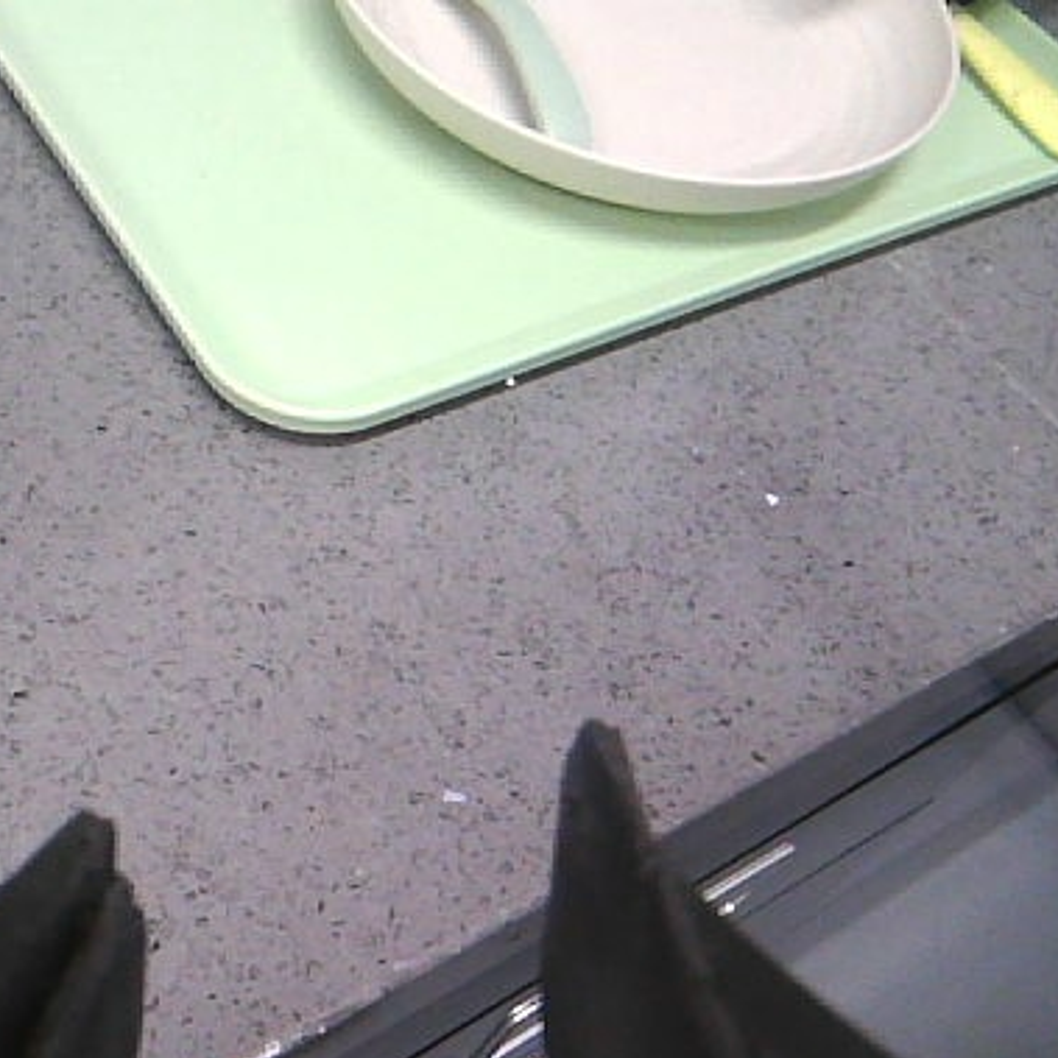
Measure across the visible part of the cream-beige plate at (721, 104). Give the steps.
True size ~ 17.6 cm
Opposite edges: (417, 106), (944, 106)
Apparent size = 944 - 417 = 527 px
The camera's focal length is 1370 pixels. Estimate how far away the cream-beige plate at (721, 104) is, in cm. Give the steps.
Depth = focal length * true size / apparent size = 1370 * 17.6 / 527 = 45.8 cm
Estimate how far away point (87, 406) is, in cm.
36.0
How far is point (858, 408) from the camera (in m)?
0.409
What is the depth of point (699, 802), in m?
0.324
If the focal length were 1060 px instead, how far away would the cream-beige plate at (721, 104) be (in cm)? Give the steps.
Depth = focal length * true size / apparent size = 1060 * 17.6 / 527 = 35.4 cm
